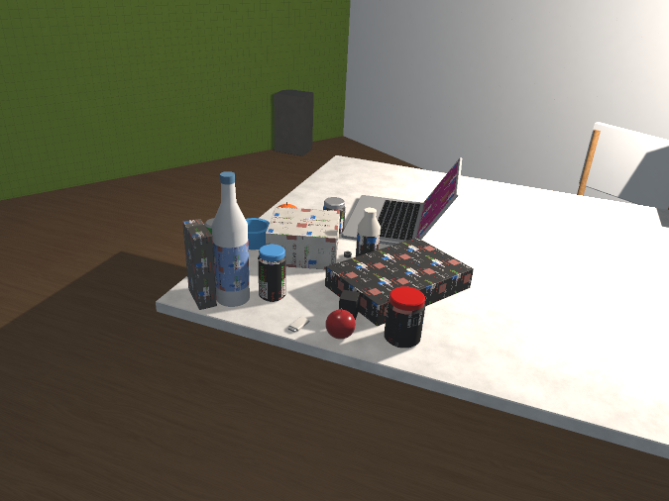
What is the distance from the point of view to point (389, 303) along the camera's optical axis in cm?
114.1

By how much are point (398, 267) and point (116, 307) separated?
165.4cm

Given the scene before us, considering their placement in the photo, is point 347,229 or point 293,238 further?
point 347,229

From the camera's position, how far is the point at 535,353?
116.4 centimetres

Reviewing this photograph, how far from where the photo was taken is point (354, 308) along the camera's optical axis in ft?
3.993

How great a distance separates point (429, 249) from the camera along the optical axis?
1.433 metres

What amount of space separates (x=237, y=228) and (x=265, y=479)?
950mm

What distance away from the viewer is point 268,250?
49.07 inches

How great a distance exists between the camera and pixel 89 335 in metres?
2.341

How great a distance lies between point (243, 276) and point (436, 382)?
0.468 m

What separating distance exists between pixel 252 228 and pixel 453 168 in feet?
2.048

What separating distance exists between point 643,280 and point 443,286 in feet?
1.813

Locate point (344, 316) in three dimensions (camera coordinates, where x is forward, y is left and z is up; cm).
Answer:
(115.3, -2.0, -13.4)

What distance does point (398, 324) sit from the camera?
112.9cm

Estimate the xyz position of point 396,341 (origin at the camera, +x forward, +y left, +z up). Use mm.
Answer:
(1148, -127, -184)

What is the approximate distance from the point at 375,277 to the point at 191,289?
419 mm

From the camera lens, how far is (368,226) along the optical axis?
139.8 centimetres

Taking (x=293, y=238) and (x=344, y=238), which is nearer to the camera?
(x=293, y=238)

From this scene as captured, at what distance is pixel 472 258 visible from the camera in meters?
1.512

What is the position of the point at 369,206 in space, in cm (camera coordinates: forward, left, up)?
(175.9, -10.8, 13.7)
